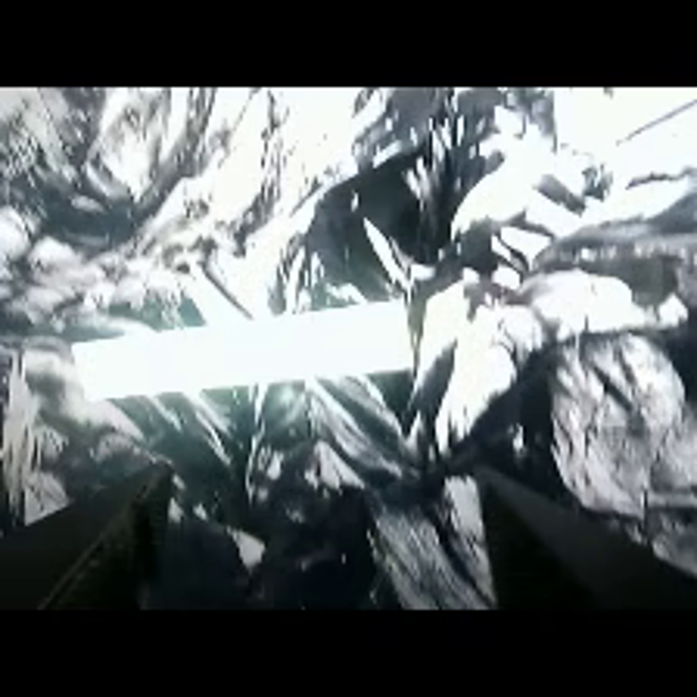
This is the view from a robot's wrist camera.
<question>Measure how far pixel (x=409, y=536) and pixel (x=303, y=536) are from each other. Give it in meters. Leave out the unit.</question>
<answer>0.059</answer>
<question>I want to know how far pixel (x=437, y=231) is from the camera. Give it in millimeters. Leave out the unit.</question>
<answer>320</answer>
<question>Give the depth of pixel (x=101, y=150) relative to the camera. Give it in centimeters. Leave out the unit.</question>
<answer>36.4</answer>
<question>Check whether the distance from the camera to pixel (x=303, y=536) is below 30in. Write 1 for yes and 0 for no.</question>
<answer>1</answer>
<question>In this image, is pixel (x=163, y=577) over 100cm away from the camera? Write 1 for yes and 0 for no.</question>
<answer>0</answer>
